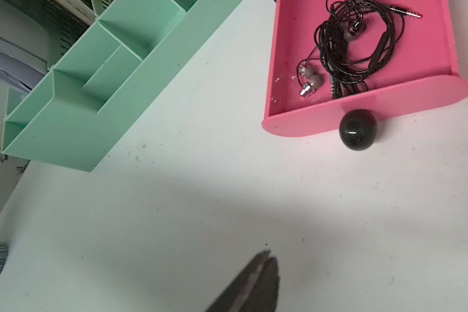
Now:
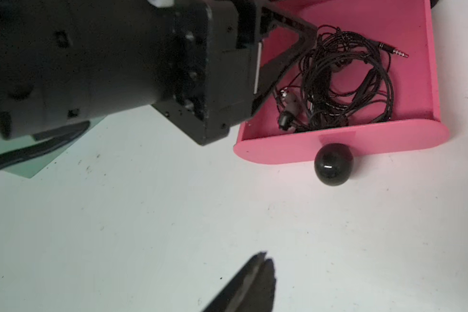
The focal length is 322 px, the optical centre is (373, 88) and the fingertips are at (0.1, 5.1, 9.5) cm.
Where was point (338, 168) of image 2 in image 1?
[362, 133]
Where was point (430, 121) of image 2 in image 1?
[449, 77]
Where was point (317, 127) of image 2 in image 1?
[338, 95]
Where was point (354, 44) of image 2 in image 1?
[366, 10]
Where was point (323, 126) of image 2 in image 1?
[344, 94]
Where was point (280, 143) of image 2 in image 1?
[304, 115]
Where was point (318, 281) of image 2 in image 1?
[354, 239]
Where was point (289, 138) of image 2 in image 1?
[313, 109]
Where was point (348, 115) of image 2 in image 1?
[366, 80]
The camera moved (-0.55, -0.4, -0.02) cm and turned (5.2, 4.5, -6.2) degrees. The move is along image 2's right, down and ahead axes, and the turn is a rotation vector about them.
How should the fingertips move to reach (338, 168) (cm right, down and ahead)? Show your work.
In image 1: (362, 133)
Lens distortion: small
Corrected for the turn = (362, 133) rotated by (-5.2, -4.5, 6.2) degrees = (330, 161)
Shift in x = 330 - 338 = -8 px, too small to triangulate
Depth ≈ 24.1 cm
Right of the camera ≈ -2.7 cm
Down from the camera ≈ 5.6 cm
Offset = (right, down, depth) - fingertips = (-2.7, 5.6, 24.1) - (0.1, 5.1, 9.5) = (-2.8, 0.5, 14.6) cm
Between the fingers? no
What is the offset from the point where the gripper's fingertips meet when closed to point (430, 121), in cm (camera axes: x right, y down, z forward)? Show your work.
In image 1: (449, 77)
Lens distortion: small
Corrected for the turn = (449, 77) rotated by (-5.2, -4.5, 6.2) degrees = (422, 113)
Shift in x = 422 - 430 = -8 px, too small to triangulate
Depth ≈ 22.5 cm
Right of the camera = (x - centre x) × depth / focal length = (430 - 373) × 22.5 / 322 = 4.0 cm
Down from the camera = (y - centre y) × depth / focal length = (121 - 88) × 22.5 / 322 = 2.3 cm
Offset = (right, down, depth) - fingertips = (4.0, 2.3, 22.5) - (0.1, 5.1, 9.5) = (3.9, -2.8, 13.0) cm
Between the fingers? no
